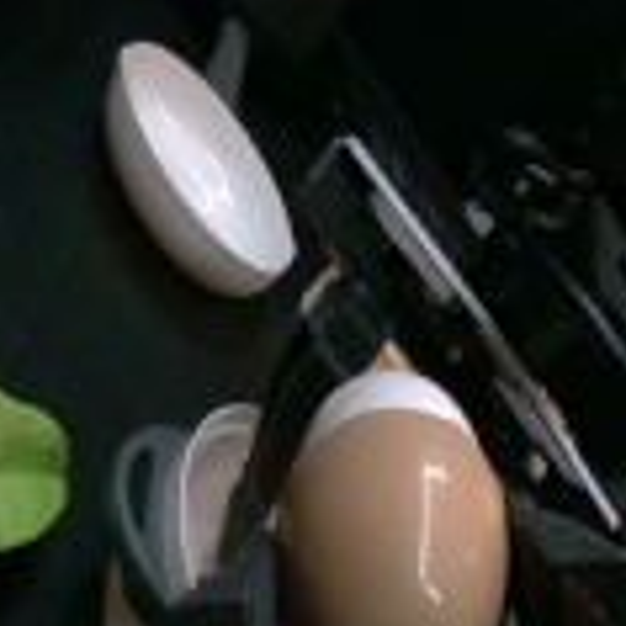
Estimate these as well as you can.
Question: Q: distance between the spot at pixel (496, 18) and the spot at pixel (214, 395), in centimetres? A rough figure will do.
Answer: approx 53 centimetres

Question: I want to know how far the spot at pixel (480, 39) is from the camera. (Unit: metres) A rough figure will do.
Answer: Depth: 0.83 metres.

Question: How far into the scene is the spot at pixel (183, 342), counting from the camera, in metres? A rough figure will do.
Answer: The camera is 0.41 metres from the spot at pixel (183, 342).

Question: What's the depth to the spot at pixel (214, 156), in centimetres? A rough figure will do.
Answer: 49 centimetres or so.

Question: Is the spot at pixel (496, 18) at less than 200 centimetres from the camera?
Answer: Yes.

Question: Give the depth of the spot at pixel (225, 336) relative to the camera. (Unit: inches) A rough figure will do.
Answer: Approximately 18 inches.

